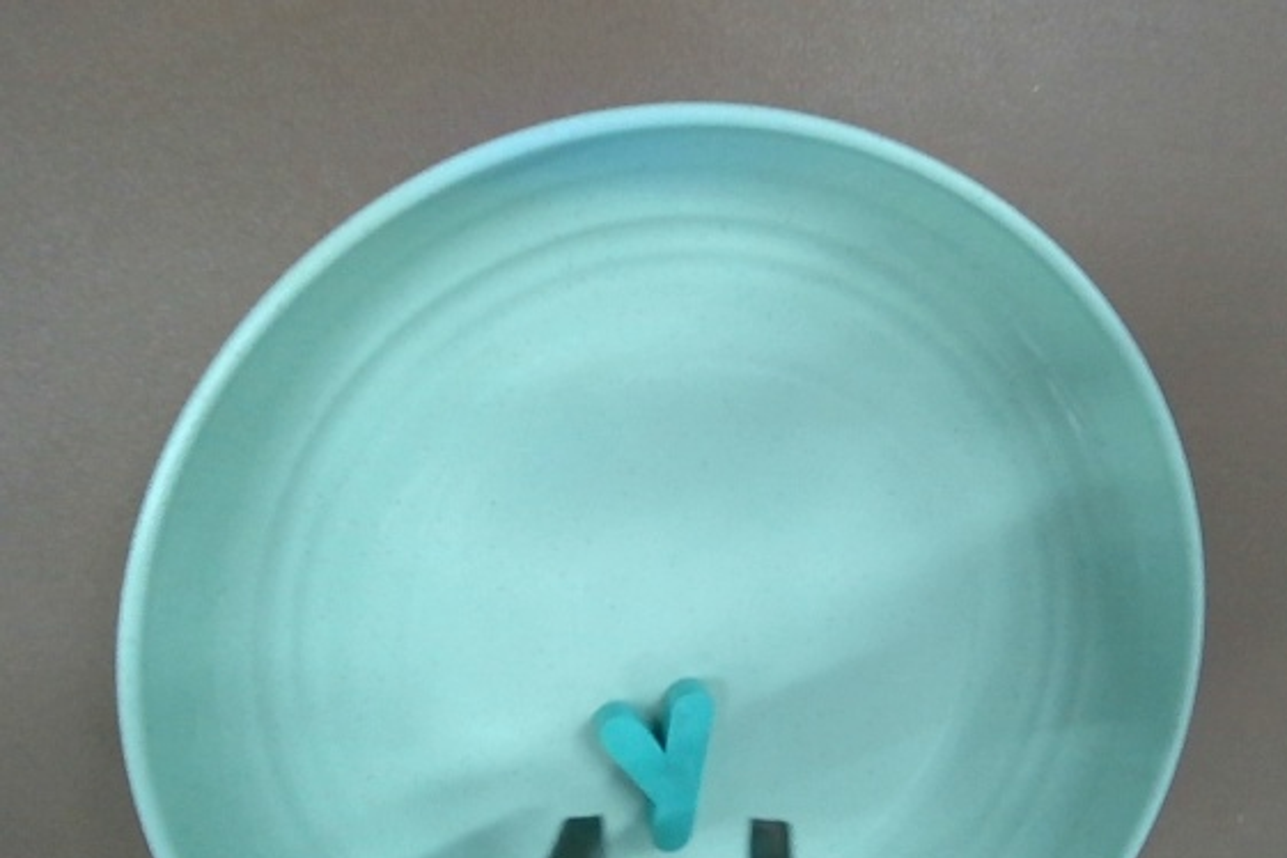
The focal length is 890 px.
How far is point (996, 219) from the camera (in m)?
0.15
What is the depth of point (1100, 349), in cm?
16.7
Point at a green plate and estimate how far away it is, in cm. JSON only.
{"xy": [276, 459], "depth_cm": 14.8}
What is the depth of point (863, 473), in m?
0.18
